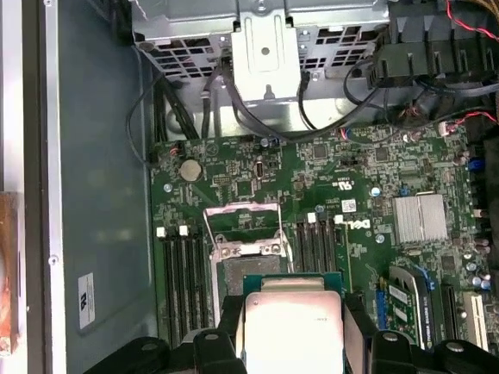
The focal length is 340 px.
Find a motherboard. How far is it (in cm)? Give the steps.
Position in the image: (372, 209)
Opposite edges: (154, 238), (483, 244)
Apparent size = sqrt((483 - 154)**2 + (244 - 238)**2) = 329 px
Real size ~ 30.3 cm
Distance from the camera = focal length * real size / apparent size = 340 * 30.3 / 329 = 31.3 cm
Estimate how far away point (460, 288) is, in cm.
31.4
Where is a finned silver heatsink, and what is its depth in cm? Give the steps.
Position in the image: (420, 218)
Opposite edges: (395, 221), (444, 216)
Apparent size = sqrt((444 - 395)**2 + (221 - 216)**2) = 49 px
Real size ~ 4.6 cm
Distance from the camera = focal length * real size / apparent size = 340 * 4.6 / 49 = 31.9 cm
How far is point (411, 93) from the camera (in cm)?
32.8
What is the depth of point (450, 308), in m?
0.305
